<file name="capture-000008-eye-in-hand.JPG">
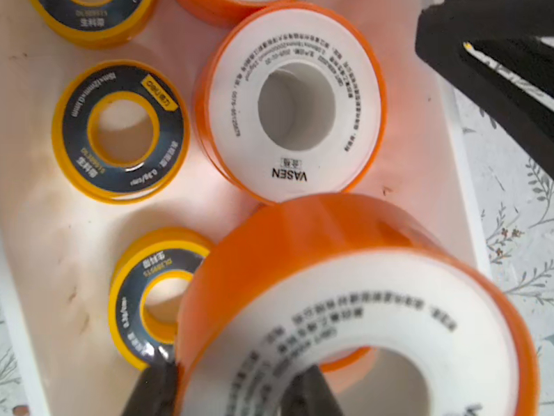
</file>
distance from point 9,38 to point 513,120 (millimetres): 193
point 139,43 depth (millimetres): 203
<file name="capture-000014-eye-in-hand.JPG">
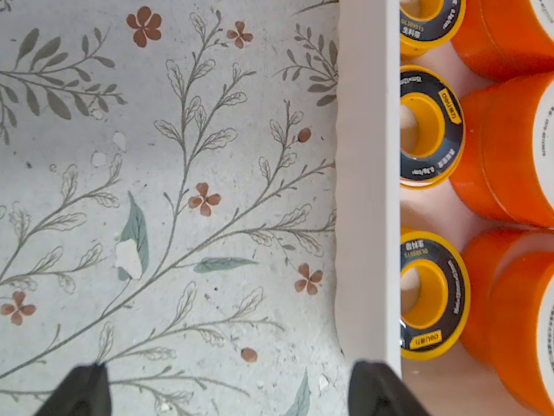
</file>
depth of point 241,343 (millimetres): 226
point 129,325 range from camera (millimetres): 208
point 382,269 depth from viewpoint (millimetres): 180
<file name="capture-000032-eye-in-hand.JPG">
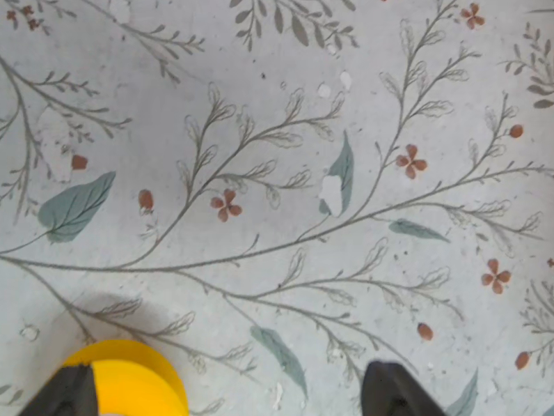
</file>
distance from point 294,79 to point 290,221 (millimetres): 57
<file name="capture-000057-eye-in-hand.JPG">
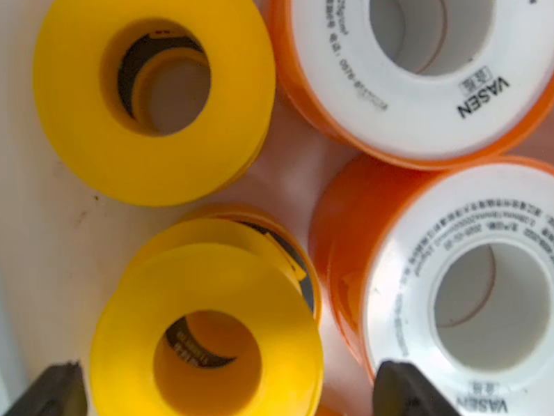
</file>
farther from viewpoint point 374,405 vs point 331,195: point 331,195
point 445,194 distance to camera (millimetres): 109
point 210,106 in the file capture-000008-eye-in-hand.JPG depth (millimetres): 172
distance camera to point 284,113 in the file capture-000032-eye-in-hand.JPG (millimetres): 197
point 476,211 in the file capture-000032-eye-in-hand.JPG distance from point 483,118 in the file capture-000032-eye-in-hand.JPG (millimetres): 41
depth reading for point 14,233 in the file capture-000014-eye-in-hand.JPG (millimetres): 190
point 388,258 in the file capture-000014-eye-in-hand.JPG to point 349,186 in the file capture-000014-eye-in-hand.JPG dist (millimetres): 46
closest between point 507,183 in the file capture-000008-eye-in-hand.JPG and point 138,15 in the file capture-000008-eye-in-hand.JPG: point 138,15 in the file capture-000008-eye-in-hand.JPG
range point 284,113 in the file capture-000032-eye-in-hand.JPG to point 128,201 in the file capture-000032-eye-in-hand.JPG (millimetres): 72
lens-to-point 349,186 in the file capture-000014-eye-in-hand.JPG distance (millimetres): 214
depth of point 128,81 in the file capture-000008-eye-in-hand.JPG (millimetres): 189
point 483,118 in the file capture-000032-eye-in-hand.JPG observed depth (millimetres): 223
